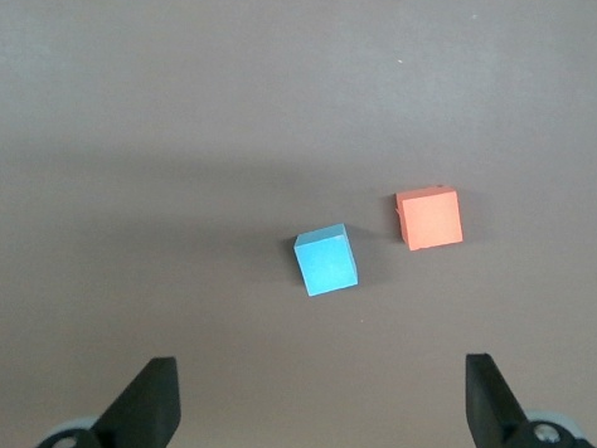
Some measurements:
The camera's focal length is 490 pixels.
- the blue block near column 323, row 251 side relative to gripper (left/right): left
- the orange block near column 430, row 210 left or right of hand: right
- TCP to the orange block near column 430, row 210 along tool axis (centimeters): 38.2
- the blue block near column 323, row 251 depth value (centimeters): 55.2
